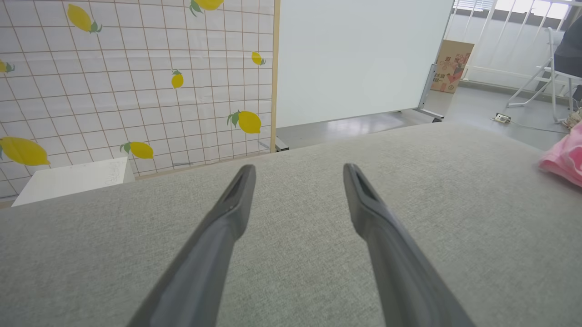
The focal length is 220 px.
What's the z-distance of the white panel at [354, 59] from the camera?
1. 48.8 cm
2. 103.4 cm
2
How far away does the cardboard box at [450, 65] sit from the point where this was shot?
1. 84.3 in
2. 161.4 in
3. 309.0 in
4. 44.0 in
1
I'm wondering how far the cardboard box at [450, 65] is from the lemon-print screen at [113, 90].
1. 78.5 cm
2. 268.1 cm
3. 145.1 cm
2
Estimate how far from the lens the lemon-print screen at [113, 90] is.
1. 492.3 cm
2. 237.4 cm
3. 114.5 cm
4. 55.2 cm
4
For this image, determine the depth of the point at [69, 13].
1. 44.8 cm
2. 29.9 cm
1
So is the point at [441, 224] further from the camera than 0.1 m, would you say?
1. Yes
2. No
1
